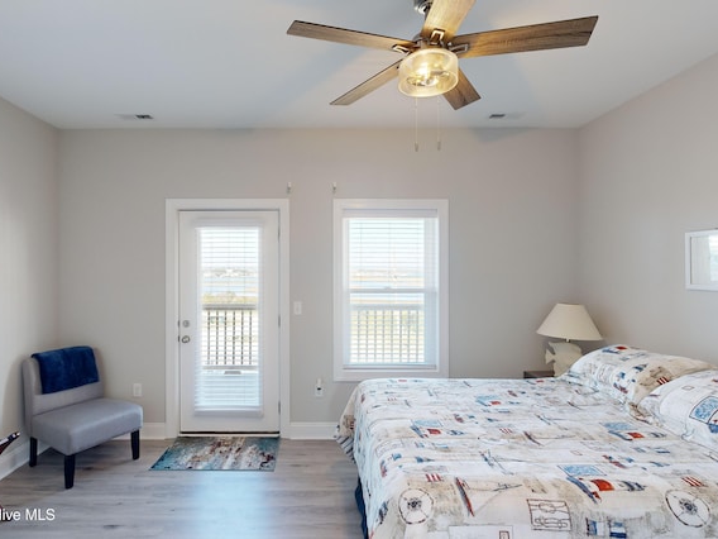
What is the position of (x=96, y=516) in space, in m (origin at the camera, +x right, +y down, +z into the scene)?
(-1.60, 1.50, 2.37)

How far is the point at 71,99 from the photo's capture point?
2870 mm

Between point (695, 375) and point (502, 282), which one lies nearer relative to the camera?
point (695, 375)

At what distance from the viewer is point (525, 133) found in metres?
3.64

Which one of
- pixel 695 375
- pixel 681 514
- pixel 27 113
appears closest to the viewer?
pixel 681 514

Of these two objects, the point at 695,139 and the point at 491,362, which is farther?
the point at 491,362

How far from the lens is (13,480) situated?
2.77 meters

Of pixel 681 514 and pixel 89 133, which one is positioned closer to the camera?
pixel 681 514

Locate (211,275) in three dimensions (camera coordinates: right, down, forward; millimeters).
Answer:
(-1341, 51, 3579)

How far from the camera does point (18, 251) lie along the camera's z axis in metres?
3.02

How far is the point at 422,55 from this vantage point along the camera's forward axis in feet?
5.33

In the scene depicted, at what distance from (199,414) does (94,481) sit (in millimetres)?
920

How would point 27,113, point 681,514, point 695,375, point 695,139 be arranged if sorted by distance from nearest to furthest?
1. point 681,514
2. point 695,375
3. point 695,139
4. point 27,113

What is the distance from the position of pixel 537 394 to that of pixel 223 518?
2099 millimetres

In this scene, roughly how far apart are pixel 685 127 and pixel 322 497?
11.0ft

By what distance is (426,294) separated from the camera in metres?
3.69

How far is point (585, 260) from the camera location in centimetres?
359

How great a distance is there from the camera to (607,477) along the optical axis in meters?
1.48

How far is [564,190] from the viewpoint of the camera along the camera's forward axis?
3674mm

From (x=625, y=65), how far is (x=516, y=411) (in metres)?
2.22

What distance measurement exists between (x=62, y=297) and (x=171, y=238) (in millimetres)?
1101

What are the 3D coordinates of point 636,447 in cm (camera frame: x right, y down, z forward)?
(122, 78, 180)

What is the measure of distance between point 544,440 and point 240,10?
2498 mm
